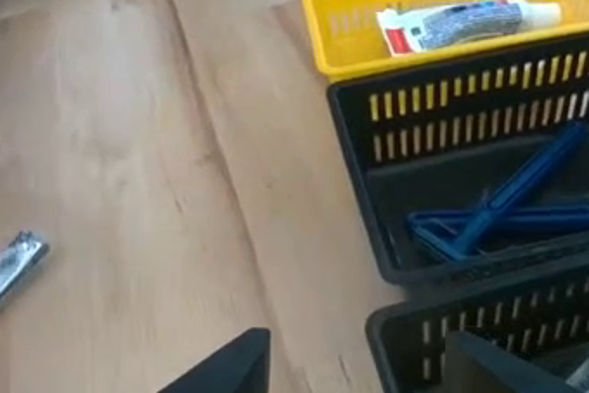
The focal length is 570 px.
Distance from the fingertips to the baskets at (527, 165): 196 millimeters.
